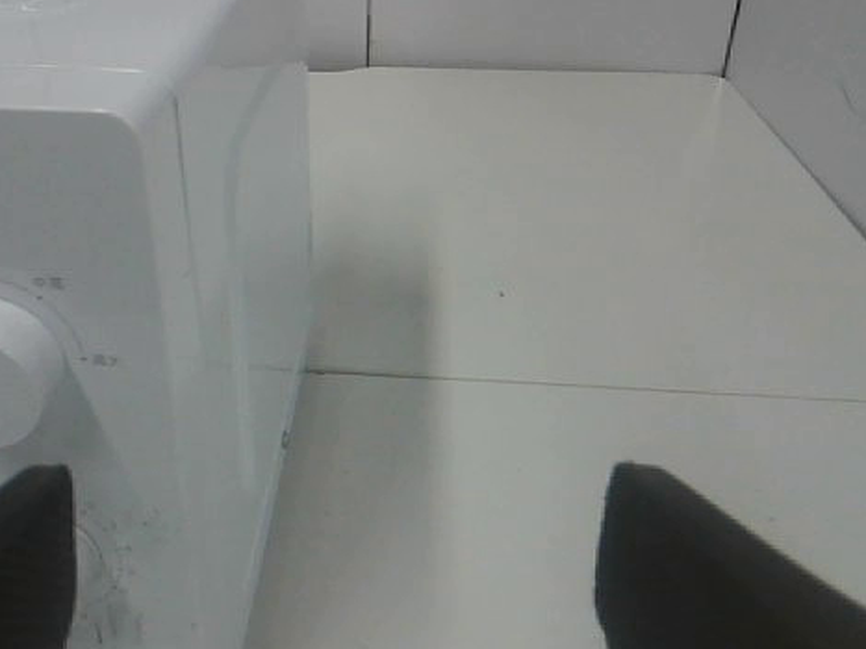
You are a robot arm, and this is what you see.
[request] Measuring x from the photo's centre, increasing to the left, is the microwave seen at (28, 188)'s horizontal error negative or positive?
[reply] positive
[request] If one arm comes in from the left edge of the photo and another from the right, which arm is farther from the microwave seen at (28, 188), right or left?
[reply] right
